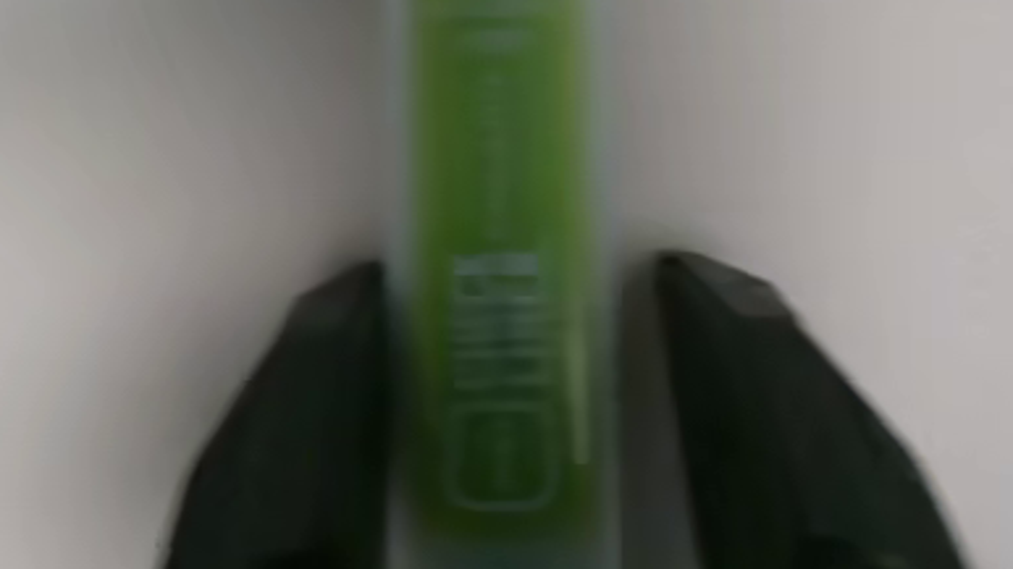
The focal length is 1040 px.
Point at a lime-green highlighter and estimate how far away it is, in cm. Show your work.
Position in the image: (502, 567)
Edges: (392, 297), (612, 295)
Span in pixels = √((612 − 392)² + (297 − 295)²) = 220 px
Real span ≈ 2.2 cm
Distance = focal length × real span / span in pixels = 1040 × 2.2 / 220 = 10.4 cm
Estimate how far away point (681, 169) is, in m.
0.114
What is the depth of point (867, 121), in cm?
11.3
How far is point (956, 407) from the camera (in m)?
0.112
